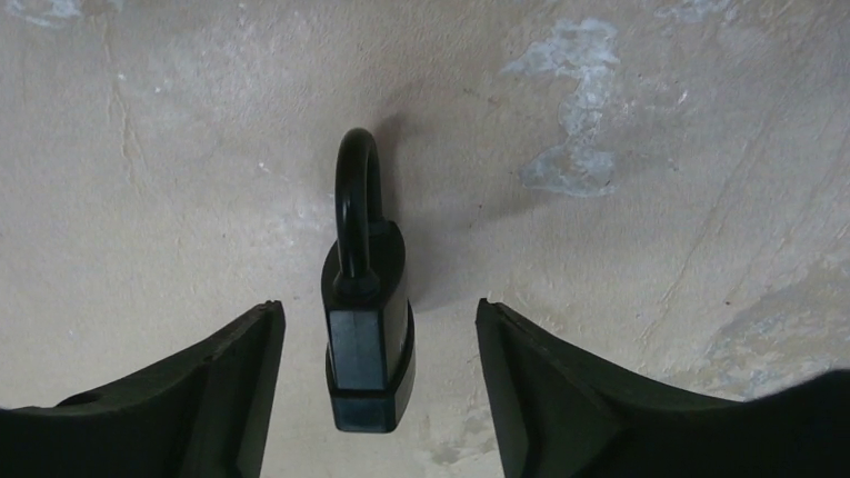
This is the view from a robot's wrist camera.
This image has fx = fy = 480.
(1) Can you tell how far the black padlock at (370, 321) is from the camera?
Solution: 13.1 cm
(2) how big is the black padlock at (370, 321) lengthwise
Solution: 9.1 cm
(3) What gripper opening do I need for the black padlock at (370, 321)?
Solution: 2.3 cm
